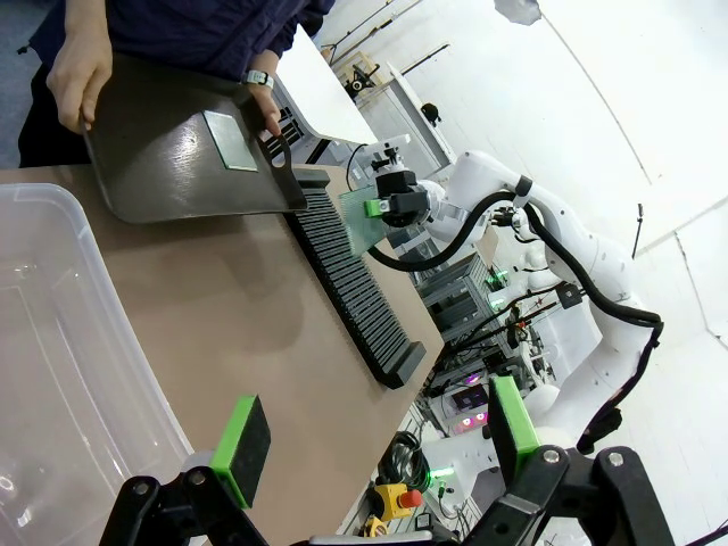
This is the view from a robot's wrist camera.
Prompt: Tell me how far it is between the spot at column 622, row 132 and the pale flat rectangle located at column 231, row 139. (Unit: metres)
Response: 4.012 metres

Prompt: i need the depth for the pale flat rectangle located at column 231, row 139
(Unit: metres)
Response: 0.658 metres

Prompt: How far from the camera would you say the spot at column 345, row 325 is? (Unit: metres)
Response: 0.780 metres

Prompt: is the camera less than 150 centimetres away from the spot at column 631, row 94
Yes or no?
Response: no

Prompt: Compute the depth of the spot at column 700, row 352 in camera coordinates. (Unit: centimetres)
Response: 334.6 centimetres

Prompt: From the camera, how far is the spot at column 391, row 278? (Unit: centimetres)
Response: 105.9 centimetres

